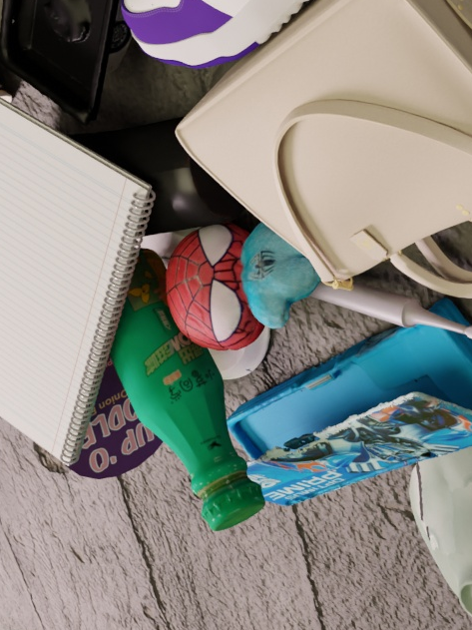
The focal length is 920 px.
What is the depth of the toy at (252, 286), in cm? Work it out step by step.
Opposite edges: (165, 280), (321, 280)
Actual span ≈ 10.6 cm
Span in pixels = 321 - 165 = 156 px
Distance = focal length × actual span / span in pixels = 920 × 10.6 / 156 = 62.5 cm
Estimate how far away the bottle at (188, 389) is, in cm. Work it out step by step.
Opposite edges: (135, 268), (259, 511)
Actual span ≈ 19.8 cm
Span in pixels = √((259 - 135)² + (511 - 268)²) = 273 px
Distance = focal length × actual span / span in pixels = 920 × 19.8 / 273 = 66.7 cm
